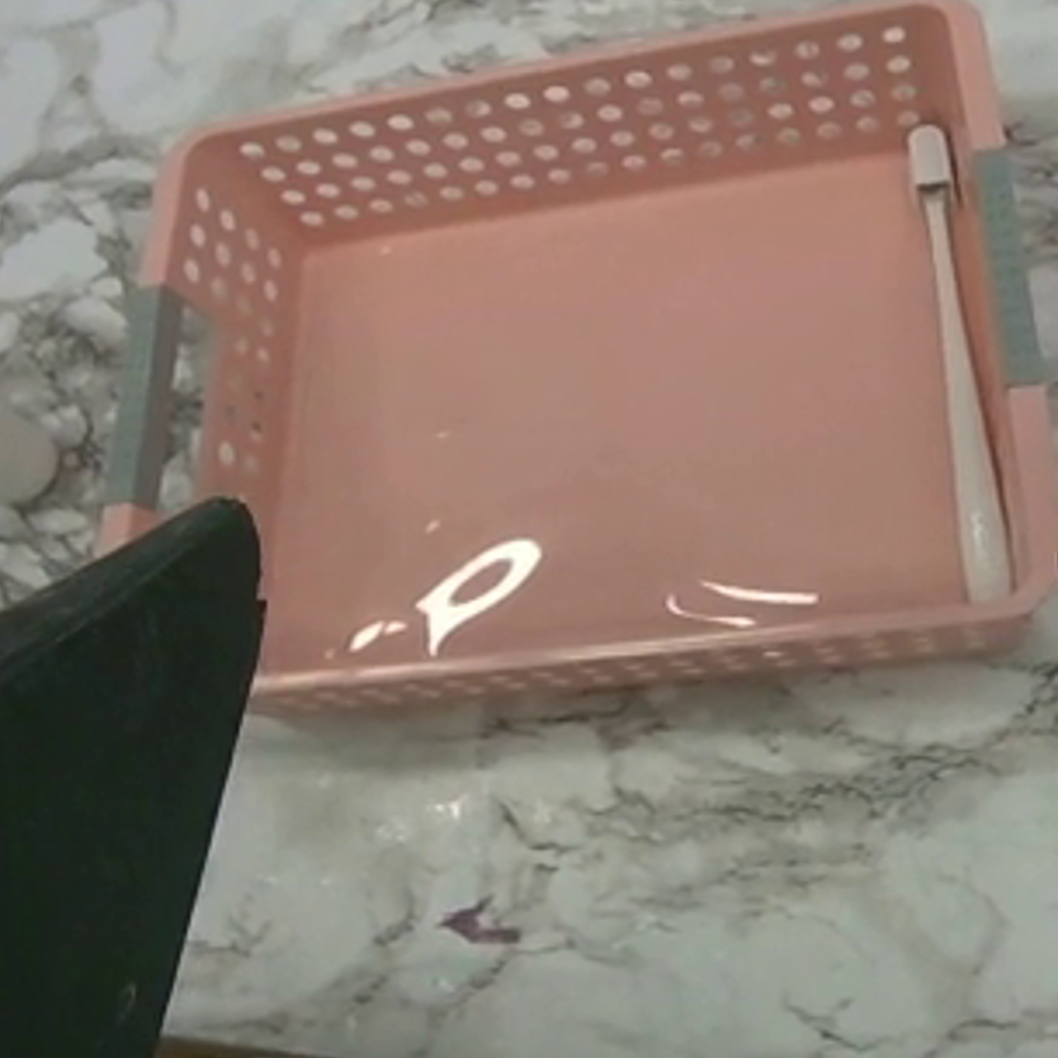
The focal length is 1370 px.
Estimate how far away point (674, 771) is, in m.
0.443
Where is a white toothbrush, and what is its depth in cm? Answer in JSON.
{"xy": [986, 560], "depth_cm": 43.9}
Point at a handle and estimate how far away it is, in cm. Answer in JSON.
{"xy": [154, 310], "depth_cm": 46.4}
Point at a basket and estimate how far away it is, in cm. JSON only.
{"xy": [577, 404], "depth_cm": 50.4}
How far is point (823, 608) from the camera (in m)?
0.451
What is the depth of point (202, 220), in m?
0.497
